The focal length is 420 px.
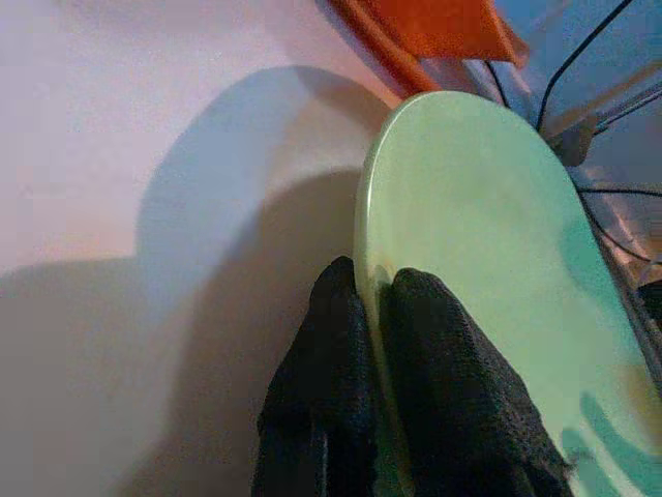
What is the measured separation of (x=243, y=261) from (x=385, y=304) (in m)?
0.037

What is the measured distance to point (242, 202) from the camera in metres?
0.109

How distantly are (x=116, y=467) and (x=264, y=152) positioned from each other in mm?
86

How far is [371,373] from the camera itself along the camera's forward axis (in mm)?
71

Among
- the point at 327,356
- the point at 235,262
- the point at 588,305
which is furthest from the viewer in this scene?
the point at 588,305

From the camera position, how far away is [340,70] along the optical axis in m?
0.183

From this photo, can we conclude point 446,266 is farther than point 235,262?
Yes

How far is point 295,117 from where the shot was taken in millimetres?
142

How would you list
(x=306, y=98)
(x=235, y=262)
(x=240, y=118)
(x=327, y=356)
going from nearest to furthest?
(x=327, y=356)
(x=235, y=262)
(x=240, y=118)
(x=306, y=98)

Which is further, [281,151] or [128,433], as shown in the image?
[281,151]

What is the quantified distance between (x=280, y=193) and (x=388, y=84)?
0.430ft

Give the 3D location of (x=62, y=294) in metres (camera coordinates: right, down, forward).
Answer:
(-0.048, 0.007, 0.073)

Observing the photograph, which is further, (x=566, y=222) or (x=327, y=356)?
(x=566, y=222)

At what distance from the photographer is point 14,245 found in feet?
0.232

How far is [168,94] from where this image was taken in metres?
0.107

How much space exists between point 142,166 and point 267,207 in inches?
1.31

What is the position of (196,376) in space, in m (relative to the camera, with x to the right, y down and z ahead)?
(-0.027, 0.024, 0.082)

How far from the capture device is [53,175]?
7.9 cm

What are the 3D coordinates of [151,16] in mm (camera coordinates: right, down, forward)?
(-51, -65, 114)

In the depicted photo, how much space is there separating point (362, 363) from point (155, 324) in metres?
0.042

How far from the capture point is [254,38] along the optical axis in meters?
0.145

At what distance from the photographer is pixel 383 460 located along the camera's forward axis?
2.78 inches
